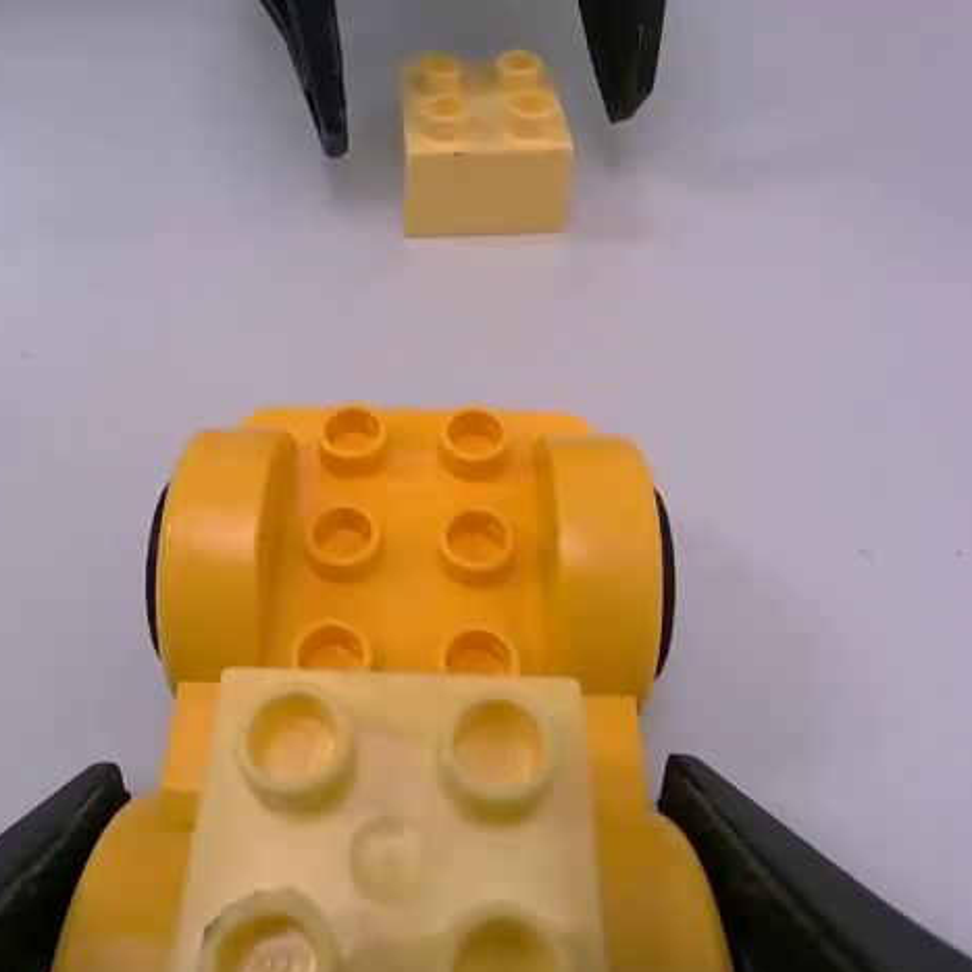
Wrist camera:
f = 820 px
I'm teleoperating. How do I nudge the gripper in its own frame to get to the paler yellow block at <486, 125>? Right: 0.7 in, then up: 2.8 in, then forward: 4.1 in
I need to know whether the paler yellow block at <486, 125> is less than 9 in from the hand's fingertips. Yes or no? Yes
